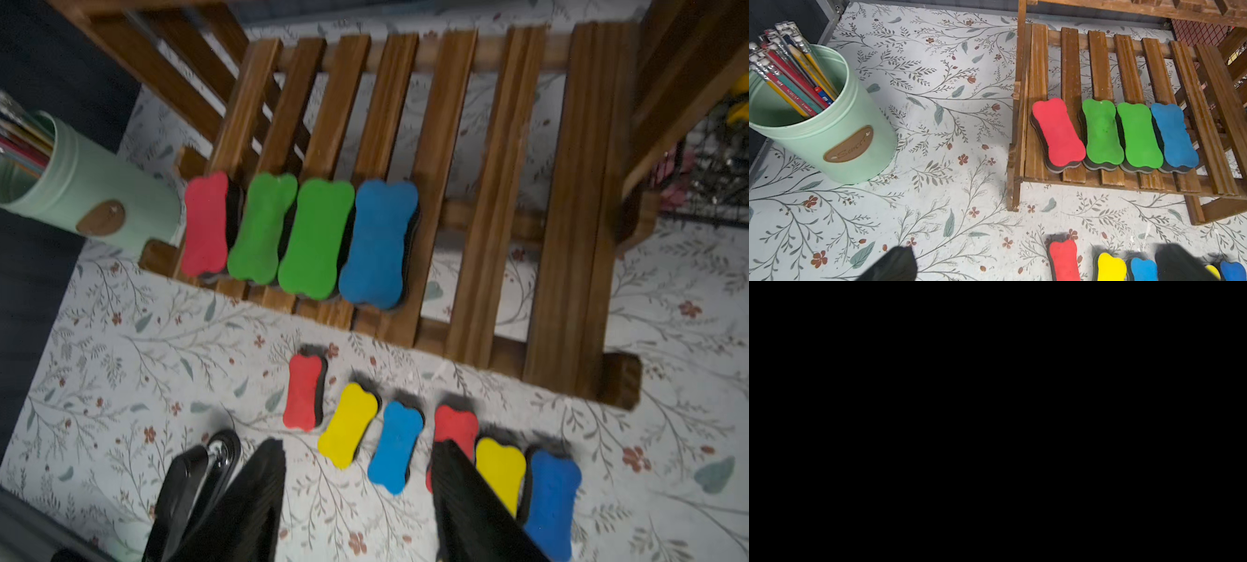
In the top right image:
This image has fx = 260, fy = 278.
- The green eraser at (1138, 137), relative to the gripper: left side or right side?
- Right
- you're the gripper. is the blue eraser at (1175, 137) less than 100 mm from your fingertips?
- No
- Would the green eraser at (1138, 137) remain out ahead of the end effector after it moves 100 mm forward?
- Yes
